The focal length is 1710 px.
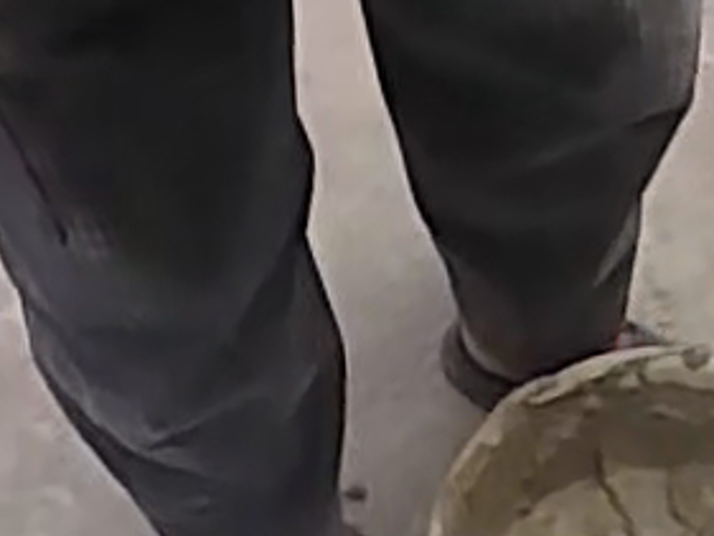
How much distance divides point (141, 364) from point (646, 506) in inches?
16.85

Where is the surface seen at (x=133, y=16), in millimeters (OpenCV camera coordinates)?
(-75, -84, 576)

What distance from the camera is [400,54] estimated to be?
87.3cm

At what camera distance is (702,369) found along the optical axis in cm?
100.7

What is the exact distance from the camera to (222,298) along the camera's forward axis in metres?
0.711

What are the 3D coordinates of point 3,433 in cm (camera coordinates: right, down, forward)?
(-23.5, 10.9, 118.8)

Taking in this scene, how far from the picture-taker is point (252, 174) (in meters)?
0.712

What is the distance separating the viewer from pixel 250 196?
715 mm

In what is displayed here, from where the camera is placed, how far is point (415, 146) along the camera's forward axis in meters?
0.945

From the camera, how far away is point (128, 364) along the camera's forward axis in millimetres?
738

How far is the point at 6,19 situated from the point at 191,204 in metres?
0.127

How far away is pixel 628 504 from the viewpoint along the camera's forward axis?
105.0 centimetres

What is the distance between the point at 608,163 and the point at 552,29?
5.26 inches

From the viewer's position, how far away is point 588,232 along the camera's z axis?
35.46 inches

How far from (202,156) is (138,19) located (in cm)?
10.5

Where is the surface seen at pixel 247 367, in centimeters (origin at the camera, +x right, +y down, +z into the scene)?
(-5.0, 4.5, 80.5)
